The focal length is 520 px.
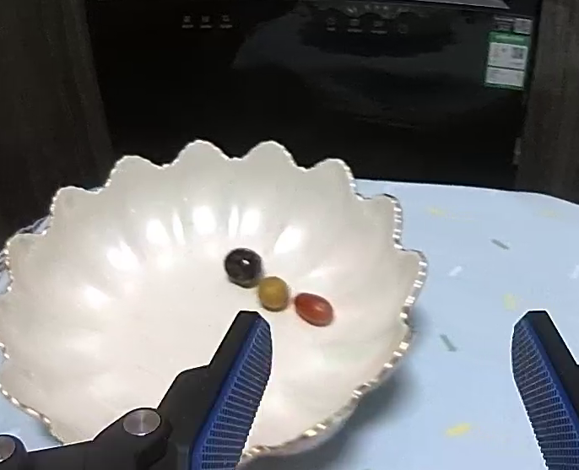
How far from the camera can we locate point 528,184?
23.32 inches

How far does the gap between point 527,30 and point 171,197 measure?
39.6cm

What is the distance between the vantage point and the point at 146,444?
3.03 inches

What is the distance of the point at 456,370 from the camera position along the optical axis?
31.2cm

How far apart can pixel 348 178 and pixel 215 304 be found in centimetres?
13.4

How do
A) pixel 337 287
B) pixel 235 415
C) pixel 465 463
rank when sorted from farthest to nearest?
pixel 337 287 → pixel 465 463 → pixel 235 415

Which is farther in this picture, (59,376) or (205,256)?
(205,256)

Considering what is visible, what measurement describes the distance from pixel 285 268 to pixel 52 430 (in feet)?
0.71

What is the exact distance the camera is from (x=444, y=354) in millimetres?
323

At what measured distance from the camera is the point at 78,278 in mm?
375

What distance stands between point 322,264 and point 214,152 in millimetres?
132

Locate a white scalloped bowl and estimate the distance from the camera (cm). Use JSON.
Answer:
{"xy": [132, 317], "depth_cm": 36.6}

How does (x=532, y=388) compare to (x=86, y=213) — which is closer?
(x=532, y=388)

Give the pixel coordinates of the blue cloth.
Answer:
(554, 300)

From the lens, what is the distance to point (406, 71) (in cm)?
55.6

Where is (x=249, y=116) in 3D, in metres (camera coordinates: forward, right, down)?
(0.664, -0.055, -0.153)

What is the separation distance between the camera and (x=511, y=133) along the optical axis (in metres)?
0.56

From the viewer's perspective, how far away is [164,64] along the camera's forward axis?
655 millimetres

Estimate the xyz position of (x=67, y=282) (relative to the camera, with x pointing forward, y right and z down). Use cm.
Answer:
(36.7, -16.9, 3.8)
